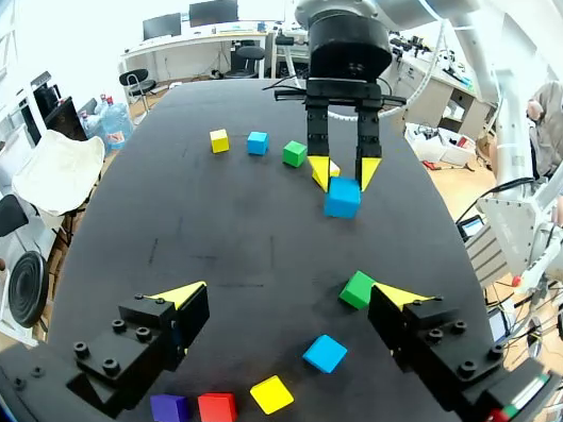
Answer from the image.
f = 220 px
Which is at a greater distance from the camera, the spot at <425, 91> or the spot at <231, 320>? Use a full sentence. Between the spot at <425, 91> and the spot at <231, 320>, the one lying at greater depth is the spot at <425, 91>.
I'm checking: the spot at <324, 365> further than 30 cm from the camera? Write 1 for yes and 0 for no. 0
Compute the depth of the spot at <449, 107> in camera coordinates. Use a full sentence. The camera is separated from the spot at <449, 107> by 157.4 cm.
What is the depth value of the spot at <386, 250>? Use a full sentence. The spot at <386, 250> is at a depth of 29.1 cm.
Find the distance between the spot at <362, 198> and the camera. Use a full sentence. The camera depth at the spot at <362, 198> is 35.0 cm.
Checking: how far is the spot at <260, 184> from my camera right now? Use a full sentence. As far as I can tell, the spot at <260, 184> is 35.6 cm from the camera.
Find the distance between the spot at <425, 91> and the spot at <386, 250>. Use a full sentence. The segment joining the spot at <425, 91> and the spot at <386, 250> has a length of 190.8 cm.
